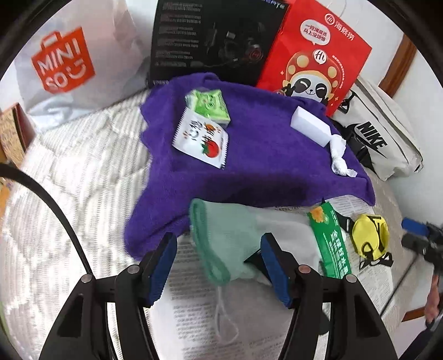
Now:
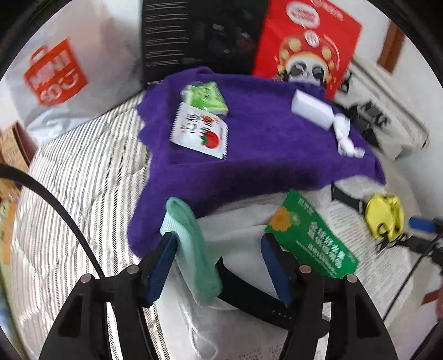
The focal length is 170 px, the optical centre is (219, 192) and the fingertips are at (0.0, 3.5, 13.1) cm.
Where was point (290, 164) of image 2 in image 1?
[285, 179]
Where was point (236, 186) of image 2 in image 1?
[232, 197]
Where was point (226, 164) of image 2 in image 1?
[224, 174]
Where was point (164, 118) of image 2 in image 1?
[167, 121]
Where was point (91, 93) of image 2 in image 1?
[96, 86]
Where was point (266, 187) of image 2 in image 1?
[261, 200]
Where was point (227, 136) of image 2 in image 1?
[226, 146]
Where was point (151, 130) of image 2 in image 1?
[154, 132]
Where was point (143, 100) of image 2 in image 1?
[147, 100]
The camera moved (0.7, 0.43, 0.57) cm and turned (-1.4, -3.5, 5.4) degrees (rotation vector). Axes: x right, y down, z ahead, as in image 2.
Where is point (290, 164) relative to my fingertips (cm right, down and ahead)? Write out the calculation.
Same point in image 1: (285, 179)
Lens distortion: small
Corrected for the turn = (285, 179) rotated by (1.4, 3.5, -5.4) degrees = (296, 168)
Shift in x = 296 - 290 = 6 px, too small to triangulate
Depth ~ 15.1 cm
Right of the camera ~ 6.8 cm
Down from the camera ~ -2.7 cm
Offset = (right, down, depth) - fingertips = (6.8, -2.7, 15.1) - (0.0, 3.5, 13.1) = (6.8, -6.2, 2.0) cm
Between the fingers? no
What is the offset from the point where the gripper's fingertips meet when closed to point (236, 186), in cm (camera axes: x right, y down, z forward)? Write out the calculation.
Same point in image 1: (232, 197)
Lens distortion: small
Corrected for the turn = (232, 197) rotated by (1.4, 3.5, -5.4) degrees = (243, 191)
Shift in x = 243 - 236 = 7 px, too small to triangulate
Depth ~ 14.8 cm
Right of the camera = (x - centre x) * depth / focal length = (236 - 219) * 14.8 / 170 = 1.5 cm
Down from the camera = (y - centre y) * depth / focal length = (186 - 192) * 14.8 / 170 = -0.5 cm
Offset = (right, down, depth) - fingertips = (1.5, -0.5, 14.8) - (0.0, 3.5, 13.1) = (1.5, -4.0, 1.7) cm
Between the fingers? no
